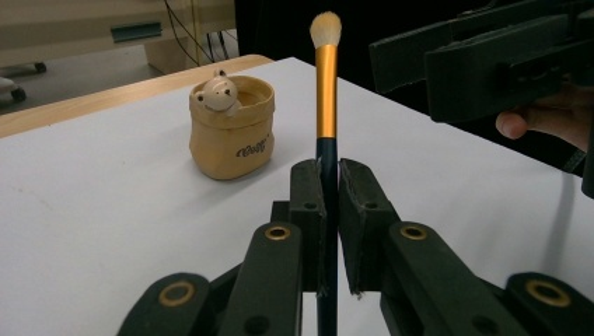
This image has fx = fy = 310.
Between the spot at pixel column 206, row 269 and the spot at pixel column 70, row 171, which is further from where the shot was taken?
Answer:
the spot at pixel column 70, row 171
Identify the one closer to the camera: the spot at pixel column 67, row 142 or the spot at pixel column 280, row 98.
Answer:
the spot at pixel column 67, row 142
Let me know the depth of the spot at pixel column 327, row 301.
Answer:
8.9cm
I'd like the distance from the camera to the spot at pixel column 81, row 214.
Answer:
25.3cm
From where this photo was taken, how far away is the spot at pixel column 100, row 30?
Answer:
122.4cm
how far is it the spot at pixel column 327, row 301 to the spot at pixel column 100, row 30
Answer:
151.9cm
